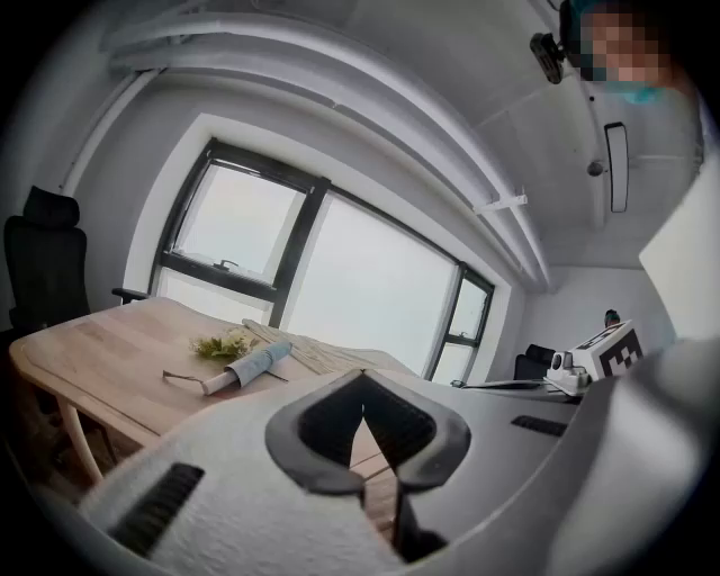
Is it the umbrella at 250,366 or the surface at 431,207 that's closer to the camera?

the umbrella at 250,366

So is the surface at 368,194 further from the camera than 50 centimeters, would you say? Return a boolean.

true

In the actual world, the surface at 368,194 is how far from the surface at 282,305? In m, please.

1.001 meters

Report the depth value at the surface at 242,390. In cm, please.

33.8 centimeters

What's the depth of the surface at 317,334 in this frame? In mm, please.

1275 millimeters

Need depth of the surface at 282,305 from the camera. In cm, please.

106.6 centimeters

